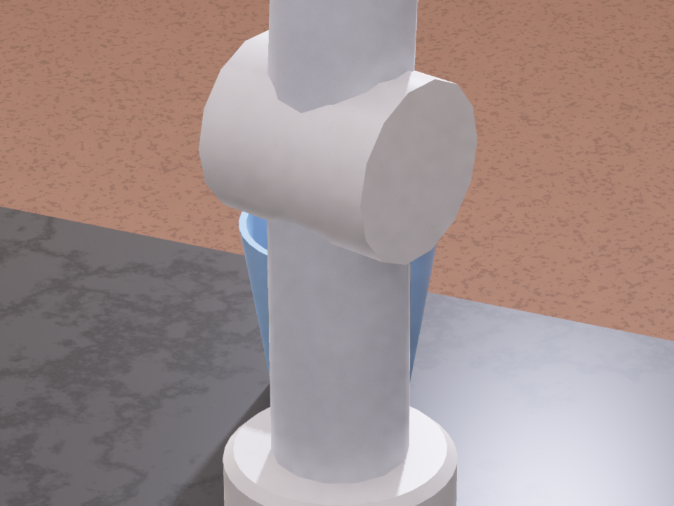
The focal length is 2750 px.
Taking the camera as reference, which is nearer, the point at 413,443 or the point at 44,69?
the point at 413,443

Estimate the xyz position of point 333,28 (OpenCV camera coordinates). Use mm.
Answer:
(-1, -77, 946)

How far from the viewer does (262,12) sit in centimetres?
380.8

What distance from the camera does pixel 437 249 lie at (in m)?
3.17

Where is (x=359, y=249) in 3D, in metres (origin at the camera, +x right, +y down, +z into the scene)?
(0.008, -0.001, 0.969)

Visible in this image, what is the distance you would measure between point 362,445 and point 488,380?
154 mm

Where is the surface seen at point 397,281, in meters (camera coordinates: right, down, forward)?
(0.022, 0.010, 1.001)

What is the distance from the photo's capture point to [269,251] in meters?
1.01

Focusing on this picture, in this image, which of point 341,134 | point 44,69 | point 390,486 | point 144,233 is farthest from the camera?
point 44,69

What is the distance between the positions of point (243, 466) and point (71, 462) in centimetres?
10.0

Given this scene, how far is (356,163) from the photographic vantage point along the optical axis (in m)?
0.95

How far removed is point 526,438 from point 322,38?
24.4 cm

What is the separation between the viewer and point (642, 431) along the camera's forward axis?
112.7 cm

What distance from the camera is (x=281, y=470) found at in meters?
1.04

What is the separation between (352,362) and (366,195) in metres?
0.08

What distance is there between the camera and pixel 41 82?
3.60 meters

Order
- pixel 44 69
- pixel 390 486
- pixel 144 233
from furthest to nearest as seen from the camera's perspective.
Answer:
pixel 44 69
pixel 144 233
pixel 390 486

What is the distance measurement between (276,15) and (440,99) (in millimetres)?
65

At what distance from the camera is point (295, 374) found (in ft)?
3.32

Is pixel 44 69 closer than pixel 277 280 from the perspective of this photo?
No

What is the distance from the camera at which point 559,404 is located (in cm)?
114.7

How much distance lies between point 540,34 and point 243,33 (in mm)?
403
